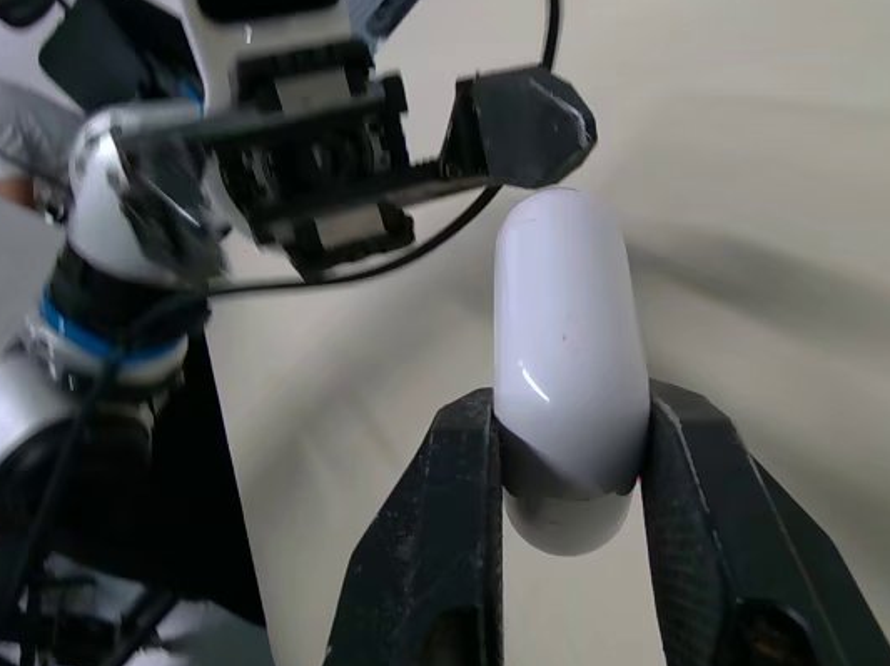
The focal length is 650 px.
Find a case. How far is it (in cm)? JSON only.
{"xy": [568, 339], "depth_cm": 8.4}
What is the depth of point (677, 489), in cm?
7.3
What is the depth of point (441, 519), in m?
0.07
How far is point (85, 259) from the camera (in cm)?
27.8
